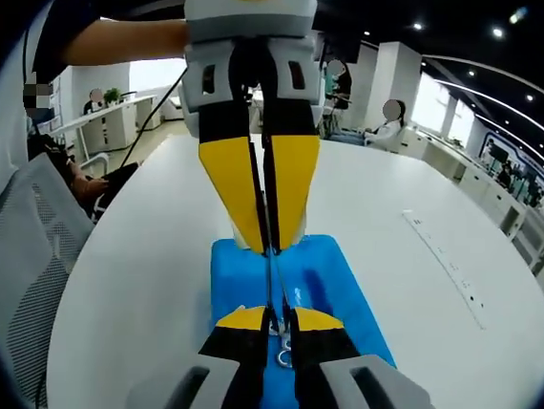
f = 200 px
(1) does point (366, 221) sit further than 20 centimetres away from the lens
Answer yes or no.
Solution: yes
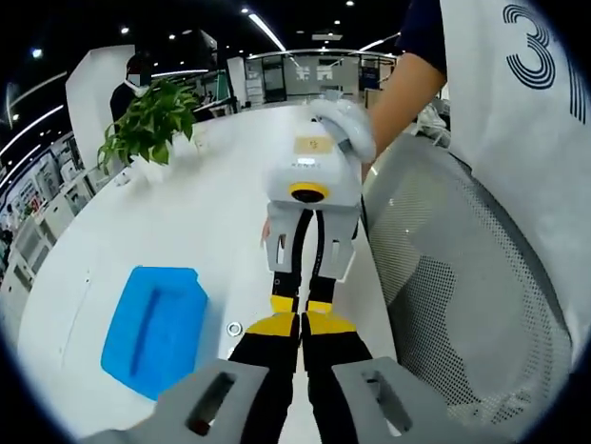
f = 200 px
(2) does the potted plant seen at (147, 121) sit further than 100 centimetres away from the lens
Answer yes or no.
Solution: no
